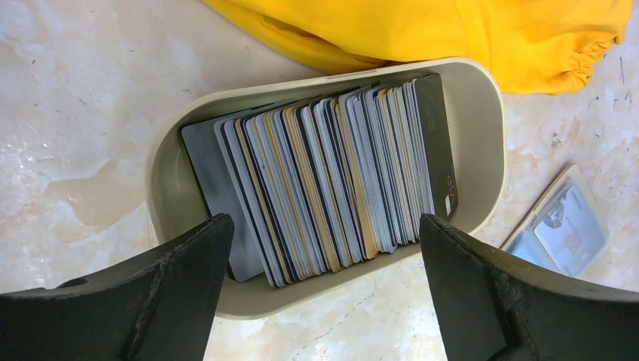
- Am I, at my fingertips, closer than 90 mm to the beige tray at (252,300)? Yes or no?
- yes
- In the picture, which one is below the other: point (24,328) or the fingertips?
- point (24,328)
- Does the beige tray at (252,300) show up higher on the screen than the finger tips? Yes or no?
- no
